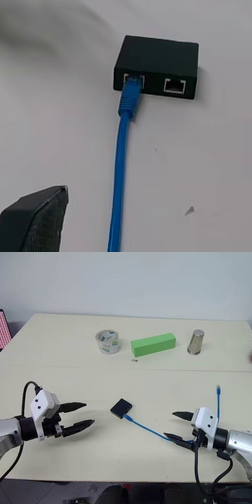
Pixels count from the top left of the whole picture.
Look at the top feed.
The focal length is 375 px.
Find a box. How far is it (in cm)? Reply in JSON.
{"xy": [157, 67], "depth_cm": 24.6}
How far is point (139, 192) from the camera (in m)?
0.196
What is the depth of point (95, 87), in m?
0.256
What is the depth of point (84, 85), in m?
0.256
